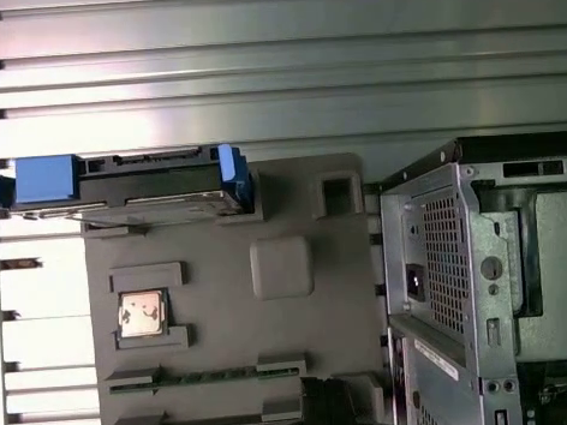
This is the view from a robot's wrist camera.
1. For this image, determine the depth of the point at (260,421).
Estimated at 13.9 inches.
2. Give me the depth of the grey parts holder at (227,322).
About 14.3 inches.
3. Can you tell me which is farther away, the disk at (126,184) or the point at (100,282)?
The point at (100,282).
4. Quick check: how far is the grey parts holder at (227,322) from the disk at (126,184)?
It's about 6.9 inches.
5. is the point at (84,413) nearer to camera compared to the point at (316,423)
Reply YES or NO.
NO
